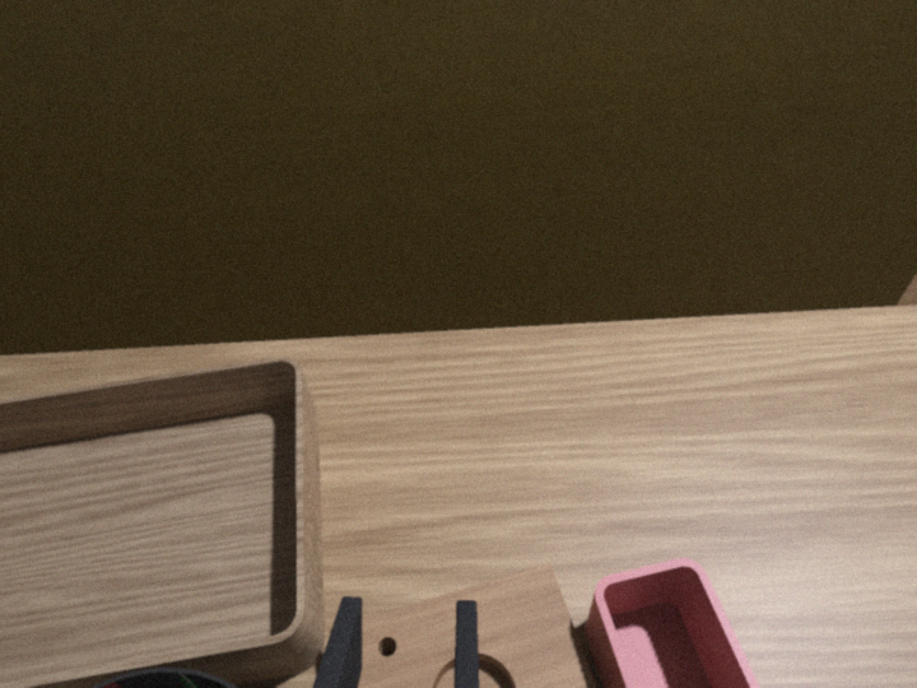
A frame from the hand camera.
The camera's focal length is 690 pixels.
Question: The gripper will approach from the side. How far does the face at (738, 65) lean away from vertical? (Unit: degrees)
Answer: 0

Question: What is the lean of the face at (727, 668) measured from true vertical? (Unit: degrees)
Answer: 0

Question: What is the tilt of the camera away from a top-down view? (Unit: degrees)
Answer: 40

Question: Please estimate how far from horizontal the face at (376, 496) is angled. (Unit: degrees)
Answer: 0

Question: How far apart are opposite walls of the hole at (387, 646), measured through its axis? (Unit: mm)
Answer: 10

